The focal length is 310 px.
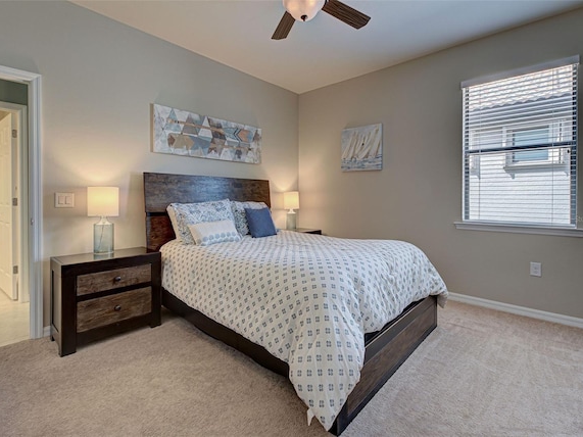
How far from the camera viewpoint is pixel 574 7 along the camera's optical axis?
105 inches

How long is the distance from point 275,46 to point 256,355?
10.0 feet

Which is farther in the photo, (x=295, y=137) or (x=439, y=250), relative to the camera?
(x=295, y=137)

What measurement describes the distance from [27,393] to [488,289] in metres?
3.85

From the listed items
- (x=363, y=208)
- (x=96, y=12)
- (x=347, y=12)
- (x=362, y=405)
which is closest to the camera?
(x=362, y=405)

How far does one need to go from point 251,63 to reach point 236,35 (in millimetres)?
661

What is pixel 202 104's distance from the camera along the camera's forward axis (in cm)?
354

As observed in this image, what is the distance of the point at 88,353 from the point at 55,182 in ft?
4.64

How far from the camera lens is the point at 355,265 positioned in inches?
72.9

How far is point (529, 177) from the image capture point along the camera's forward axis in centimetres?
298

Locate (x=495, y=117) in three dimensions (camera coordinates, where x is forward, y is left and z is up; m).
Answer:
(3.14, -2.05, 1.01)

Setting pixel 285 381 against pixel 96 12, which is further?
pixel 96 12

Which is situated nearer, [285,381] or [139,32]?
[285,381]

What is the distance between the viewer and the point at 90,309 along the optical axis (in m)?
2.25

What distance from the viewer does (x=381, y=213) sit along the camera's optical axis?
3.97 metres

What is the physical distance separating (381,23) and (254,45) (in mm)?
1296

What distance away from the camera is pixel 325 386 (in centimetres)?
137

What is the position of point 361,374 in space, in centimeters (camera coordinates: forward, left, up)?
(161, -37, -81)

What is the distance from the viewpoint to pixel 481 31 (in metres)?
3.03

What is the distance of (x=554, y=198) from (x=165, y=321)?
3.70 meters

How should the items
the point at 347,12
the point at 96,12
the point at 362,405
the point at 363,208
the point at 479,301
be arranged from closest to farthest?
1. the point at 362,405
2. the point at 347,12
3. the point at 96,12
4. the point at 479,301
5. the point at 363,208

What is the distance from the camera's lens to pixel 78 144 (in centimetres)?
262

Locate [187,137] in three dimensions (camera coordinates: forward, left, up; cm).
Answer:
(338, 116, 90)
